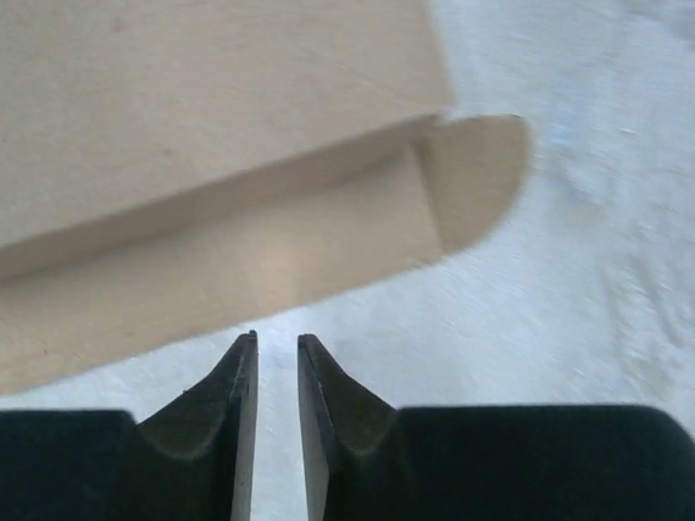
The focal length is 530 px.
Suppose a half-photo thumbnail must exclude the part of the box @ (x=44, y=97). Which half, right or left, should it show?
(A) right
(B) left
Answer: A
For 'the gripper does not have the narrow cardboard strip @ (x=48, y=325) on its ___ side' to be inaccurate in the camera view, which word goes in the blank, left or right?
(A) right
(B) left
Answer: B
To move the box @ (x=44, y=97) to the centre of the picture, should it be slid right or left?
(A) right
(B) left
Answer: A
